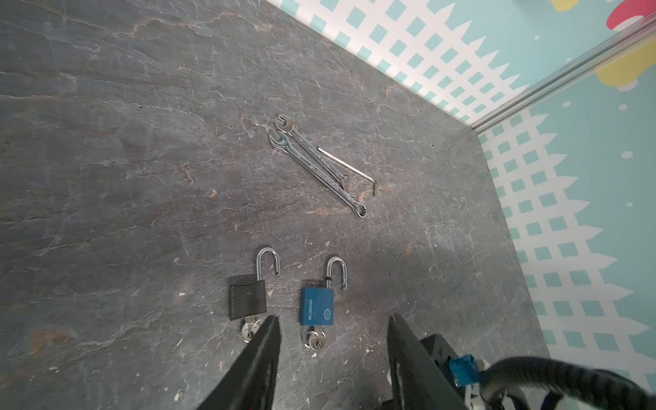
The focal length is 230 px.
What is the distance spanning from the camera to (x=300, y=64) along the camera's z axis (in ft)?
1.229

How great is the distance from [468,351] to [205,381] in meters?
0.385

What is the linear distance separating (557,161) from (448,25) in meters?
0.435

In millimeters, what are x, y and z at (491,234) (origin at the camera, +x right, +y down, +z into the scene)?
(384, 82, 553)

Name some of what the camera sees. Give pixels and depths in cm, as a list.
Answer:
- black padlock (248, 298): 21.1 cm
- blue padlock (317, 306): 24.3 cm
- hex key (349, 166): 35.6 cm

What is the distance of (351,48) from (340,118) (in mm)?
224

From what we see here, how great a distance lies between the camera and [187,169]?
23.1cm

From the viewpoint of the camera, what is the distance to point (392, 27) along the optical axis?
18.82 inches

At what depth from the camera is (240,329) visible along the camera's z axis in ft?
0.691

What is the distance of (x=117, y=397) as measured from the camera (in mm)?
159

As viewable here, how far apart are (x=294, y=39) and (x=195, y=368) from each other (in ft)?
1.423

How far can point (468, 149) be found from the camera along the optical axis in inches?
25.35

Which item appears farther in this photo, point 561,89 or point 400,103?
point 561,89

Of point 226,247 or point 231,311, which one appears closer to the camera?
point 231,311

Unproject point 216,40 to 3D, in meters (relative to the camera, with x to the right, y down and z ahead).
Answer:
(-0.153, -0.193, 0.300)

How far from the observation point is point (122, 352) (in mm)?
167

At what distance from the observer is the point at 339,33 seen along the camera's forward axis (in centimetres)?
48.1

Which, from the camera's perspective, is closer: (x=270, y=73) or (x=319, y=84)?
(x=270, y=73)
